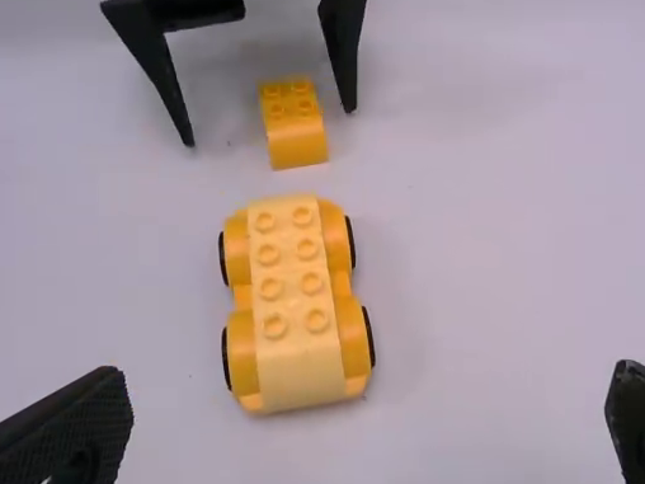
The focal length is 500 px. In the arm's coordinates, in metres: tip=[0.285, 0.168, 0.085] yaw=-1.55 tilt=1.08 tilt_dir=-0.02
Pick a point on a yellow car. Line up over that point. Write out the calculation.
Yellow car: at (295, 338)
Spot straight below the gripper: (348, 482)
Error right in the image ≈ -0.021 m
Error up in the image ≈ 0.043 m
Image right, in the arm's axes = (cos(yaw), sin(yaw)) = (cos(-1.55), sin(-1.55)) = (0.021, -1.000)
Image up, in the arm's axes = (-sin(yaw), cos(yaw)) = (1.000, 0.021)
Move = error right × image right + error up × image up = -0.021 × (0.021, -1.000) + 0.043 × (1.000, 0.021) = (0.043, 0.022) m
New position = tip + move = (0.285, 0.168) + (0.043, 0.022) = (0.328, 0.190) m
Distance to move = √(0.043² + 0.022²) = 0.048 m
Lined up already (within 0.02 m)? 0.048 ≥ 0.02, so no
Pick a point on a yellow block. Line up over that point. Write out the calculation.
Yellow block: at (292, 114)
Spot straight below the gripper: (348, 482)
Error right in the image ≈ -0.033 m
Error up in the image ≈ 0.178 m
Image right, in the arm's axes = (cos(yaw), sin(yaw)) = (cos(-1.55), sin(-1.55)) = (0.021, -1.000)
Image up, in the arm's axes = (-sin(yaw), cos(yaw)) = (1.000, 0.021)
Move = error right × image right + error up × image up = -0.033 × (0.021, -1.000) + 0.178 × (1.000, 0.021) = (0.177, 0.037) m
New position = tip + move = (0.285, 0.168) + (0.177, 0.037) = (0.462, 0.205) m
Distance to move = √(0.177² + 0.037²) = 0.181 m
Lined up already (within 0.02 m)? 0.181 ≥ 0.02, so no
